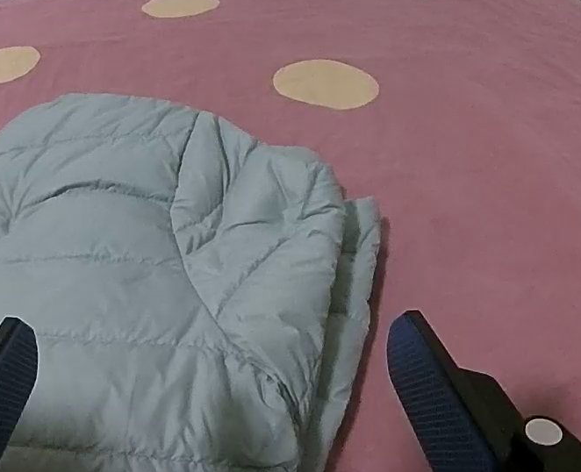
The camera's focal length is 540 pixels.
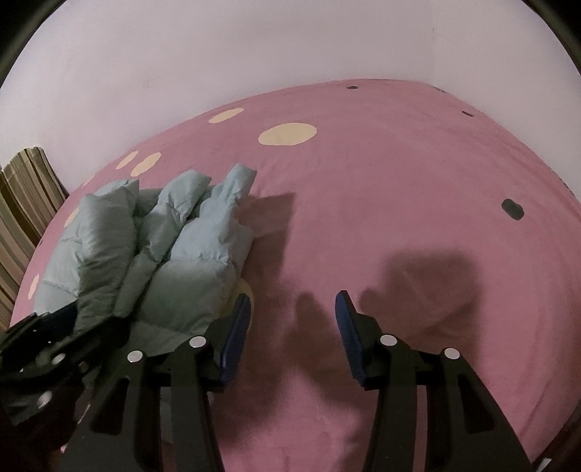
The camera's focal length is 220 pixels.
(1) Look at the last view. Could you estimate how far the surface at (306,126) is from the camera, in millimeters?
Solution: 389
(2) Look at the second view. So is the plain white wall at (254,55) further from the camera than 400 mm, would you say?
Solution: yep
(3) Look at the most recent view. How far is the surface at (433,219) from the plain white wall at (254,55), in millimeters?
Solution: 759
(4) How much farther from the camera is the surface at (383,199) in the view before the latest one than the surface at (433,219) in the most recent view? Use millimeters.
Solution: 215
